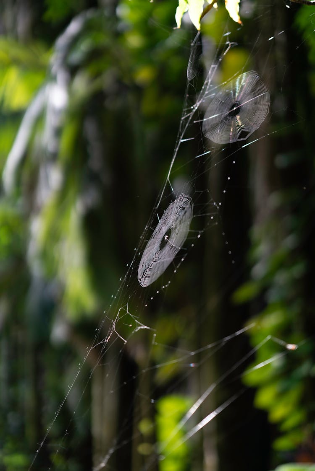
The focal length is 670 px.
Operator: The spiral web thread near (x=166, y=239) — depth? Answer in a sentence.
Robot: Looking through the camera, the spiral web thread near (x=166, y=239) is about 114.0 centimetres away.
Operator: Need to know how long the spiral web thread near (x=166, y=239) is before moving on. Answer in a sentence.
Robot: Measured end to end, the spiral web thread near (x=166, y=239) is approximately 17.0 centimetres.
